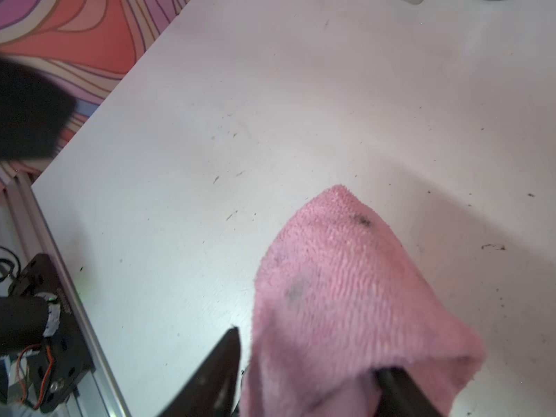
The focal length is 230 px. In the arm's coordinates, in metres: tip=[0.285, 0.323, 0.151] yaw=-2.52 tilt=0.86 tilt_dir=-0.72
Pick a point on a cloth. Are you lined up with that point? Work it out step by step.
Cloth: at (340, 281)
Spot straight below the gripper: (340, 321)
Gap right in the image ≈ 0.018 m
Gap up in the image ≈ 0.020 m
Image right, in the arm's axes = (cos(yaw), sin(yaw)) = (cos(-2.52), sin(-2.52)) = (-0.813, -0.582)
Image up, in the arm's axes = (-sin(yaw), cos(yaw)) = (0.582, -0.813)
Move = gap right · image right + gap up · image up = 0.018 · (-0.813, -0.582) + 0.020 · (0.582, -0.813) = (-0.003, -0.027) m
New position = tip + move = (0.285, 0.323) + (-0.003, -0.027) = (0.282, 0.296) m
Distance to move = √((-0.003)² + (-0.027)²) = 0.027 m
Lined up (within 0.02 m)? 0.027 ≥ 0.02, so no
